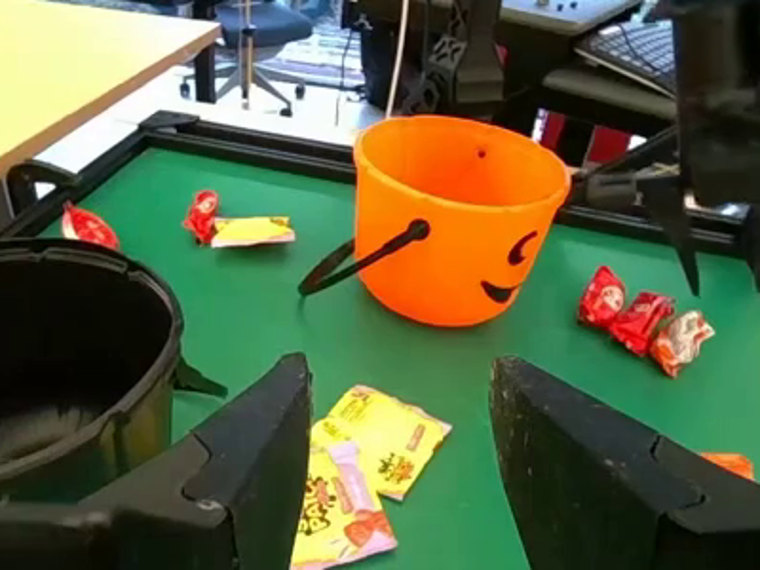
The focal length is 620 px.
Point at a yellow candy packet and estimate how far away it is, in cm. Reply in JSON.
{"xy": [399, 434], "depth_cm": 42.9}
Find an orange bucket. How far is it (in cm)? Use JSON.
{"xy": [496, 189], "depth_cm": 57.8}
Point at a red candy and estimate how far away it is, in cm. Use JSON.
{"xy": [635, 323], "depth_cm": 52.4}
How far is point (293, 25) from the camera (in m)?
2.82
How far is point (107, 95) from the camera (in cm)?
87.4
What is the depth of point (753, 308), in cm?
59.6
